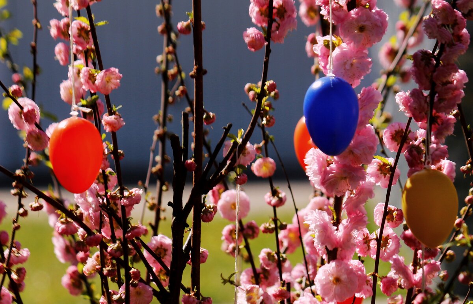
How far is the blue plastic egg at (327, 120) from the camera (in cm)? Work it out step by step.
Edges: (330, 75), (330, 156)
Real span ≈ 5.9 cm
Span in pixels = 156 - 75 = 81 px
Focal length ≈ 1720 px
Distance from the camera = focal length · real span / span in pixels = 1720 · 5.9 / 81 = 125.3 cm
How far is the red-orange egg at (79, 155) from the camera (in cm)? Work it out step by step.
Edges: (76, 117), (76, 193)
Real span ≈ 5.8 cm
Span in pixels = 193 - 117 = 76 px
Distance from the camera = focal length · real span / span in pixels = 1720 · 5.8 / 76 = 131.3 cm
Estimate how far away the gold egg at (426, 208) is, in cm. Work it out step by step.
Edges: (430, 168), (430, 248)
Real span ≈ 5.9 cm
Span in pixels = 248 - 168 = 80 px
Distance from the camera = focal length · real span / span in pixels = 1720 · 5.9 / 80 = 126.8 cm
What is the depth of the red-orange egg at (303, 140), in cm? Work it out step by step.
Edges: (302, 116), (304, 170)
Real span ≈ 4.8 cm
Span in pixels = √((304 - 302)² + (170 - 116)²) = 54 px
Distance from the camera = focal length · real span / span in pixels = 1720 · 4.8 / 54 = 152.9 cm
